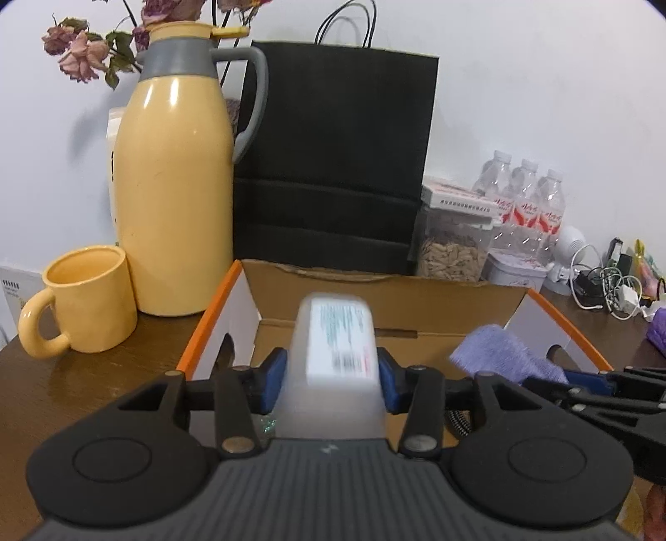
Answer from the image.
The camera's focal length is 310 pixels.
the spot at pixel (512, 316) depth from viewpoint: 333 mm.
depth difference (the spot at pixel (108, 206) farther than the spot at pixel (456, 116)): 78 mm.
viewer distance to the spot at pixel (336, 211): 415 mm.
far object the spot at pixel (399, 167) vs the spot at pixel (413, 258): The spot at pixel (413, 258).
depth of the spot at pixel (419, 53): 402 mm.
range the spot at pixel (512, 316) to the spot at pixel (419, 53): 433 mm.
